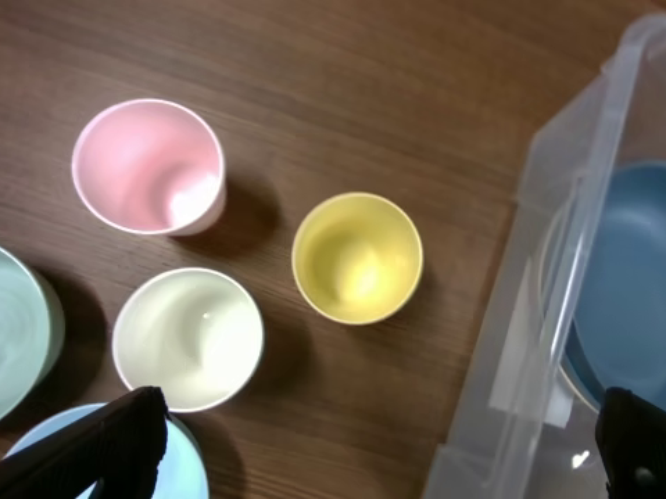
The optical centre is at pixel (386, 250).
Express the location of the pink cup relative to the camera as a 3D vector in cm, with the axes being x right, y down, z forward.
(-15.8, -6.5, 30.0)
